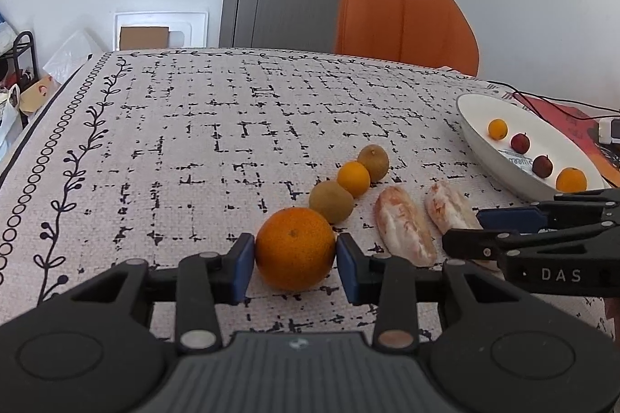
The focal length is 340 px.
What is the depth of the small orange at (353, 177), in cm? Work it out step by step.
Physical size ≈ 2.4 cm
Edges: (342, 166), (367, 190)
Size in pixels = sqrt((367 - 342)^2 + (190 - 166)^2) = 35 px
Distance from the camera = focal length * physical size / size in pixels = 340 * 2.4 / 35 = 23.3 cm
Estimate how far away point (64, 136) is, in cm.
22.9
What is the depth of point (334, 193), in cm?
20.4
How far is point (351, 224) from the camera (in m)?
0.21
